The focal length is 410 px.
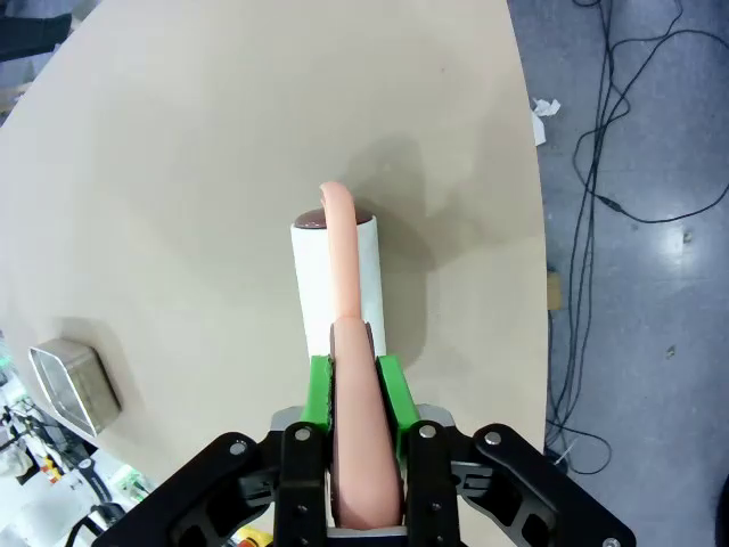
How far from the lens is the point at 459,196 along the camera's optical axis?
206 mm

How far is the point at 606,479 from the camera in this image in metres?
1.149

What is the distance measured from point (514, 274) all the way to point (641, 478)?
4.668ft

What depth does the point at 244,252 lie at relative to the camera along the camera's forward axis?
0.925 ft

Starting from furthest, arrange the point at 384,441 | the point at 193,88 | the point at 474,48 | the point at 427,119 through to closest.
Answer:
1. the point at 193,88
2. the point at 427,119
3. the point at 474,48
4. the point at 384,441

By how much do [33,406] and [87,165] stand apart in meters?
1.820

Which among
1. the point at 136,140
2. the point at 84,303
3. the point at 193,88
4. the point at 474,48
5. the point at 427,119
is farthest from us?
the point at 84,303

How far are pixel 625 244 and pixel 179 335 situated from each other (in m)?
1.035

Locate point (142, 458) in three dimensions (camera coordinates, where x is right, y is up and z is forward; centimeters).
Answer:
(-33.0, -26.3, 51.0)

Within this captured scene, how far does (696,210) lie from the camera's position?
80.6 cm

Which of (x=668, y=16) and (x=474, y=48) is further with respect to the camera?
(x=668, y=16)

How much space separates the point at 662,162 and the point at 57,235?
1222mm

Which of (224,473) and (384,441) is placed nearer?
(224,473)

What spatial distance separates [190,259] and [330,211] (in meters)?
0.180

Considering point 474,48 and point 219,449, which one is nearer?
point 219,449

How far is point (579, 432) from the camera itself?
114.6 cm

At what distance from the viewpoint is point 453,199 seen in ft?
0.682

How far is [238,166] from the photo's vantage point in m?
0.260

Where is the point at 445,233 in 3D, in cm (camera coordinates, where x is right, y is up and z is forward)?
(4.3, 2.6, 21.6)

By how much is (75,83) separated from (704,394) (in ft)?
5.154

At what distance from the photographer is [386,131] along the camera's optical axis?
0.211 m

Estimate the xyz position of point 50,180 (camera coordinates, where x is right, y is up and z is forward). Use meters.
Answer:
(-0.387, 0.123, 0.390)

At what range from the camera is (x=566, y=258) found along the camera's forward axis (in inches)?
39.75
